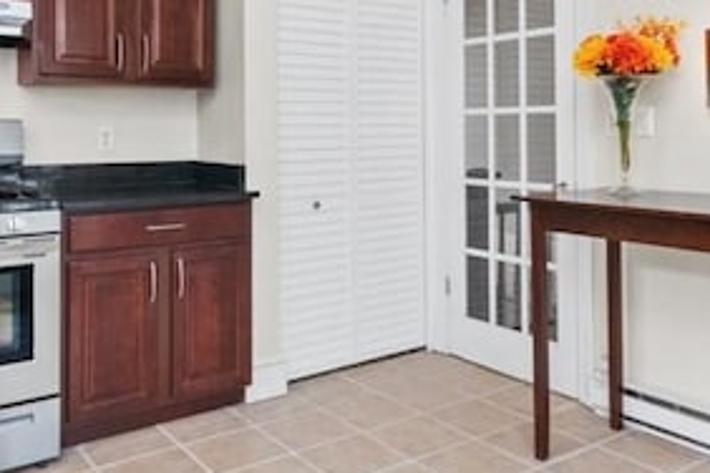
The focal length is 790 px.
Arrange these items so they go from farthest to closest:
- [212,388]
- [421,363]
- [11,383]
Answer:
1. [421,363]
2. [212,388]
3. [11,383]

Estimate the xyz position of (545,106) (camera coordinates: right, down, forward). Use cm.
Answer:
(85, -59, 350)

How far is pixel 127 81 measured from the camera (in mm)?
3327

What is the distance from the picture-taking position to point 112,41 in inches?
128

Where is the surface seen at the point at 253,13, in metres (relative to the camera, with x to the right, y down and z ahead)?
(-0.45, -0.98, 3.38)

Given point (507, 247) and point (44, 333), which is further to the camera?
point (507, 247)

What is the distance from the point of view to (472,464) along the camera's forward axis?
2922 mm

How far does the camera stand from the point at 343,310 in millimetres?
3909

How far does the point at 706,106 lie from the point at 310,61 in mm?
1703

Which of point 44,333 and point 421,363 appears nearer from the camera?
point 44,333

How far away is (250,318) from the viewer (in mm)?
3504

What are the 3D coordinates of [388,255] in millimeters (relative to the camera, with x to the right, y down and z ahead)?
(170, 80, 4029)

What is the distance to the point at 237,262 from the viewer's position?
3439mm

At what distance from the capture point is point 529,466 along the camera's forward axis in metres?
2.89

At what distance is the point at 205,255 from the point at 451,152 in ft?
4.60

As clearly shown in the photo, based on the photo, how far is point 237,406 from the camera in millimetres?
3509

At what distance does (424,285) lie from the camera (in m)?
4.18

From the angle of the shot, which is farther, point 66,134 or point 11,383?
point 66,134

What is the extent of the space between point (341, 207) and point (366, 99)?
54 centimetres

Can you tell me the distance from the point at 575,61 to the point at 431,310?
5.63 feet

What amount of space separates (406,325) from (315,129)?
1.15 metres

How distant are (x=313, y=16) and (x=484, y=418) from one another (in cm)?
191

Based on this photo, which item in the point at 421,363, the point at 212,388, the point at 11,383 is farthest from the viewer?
the point at 421,363
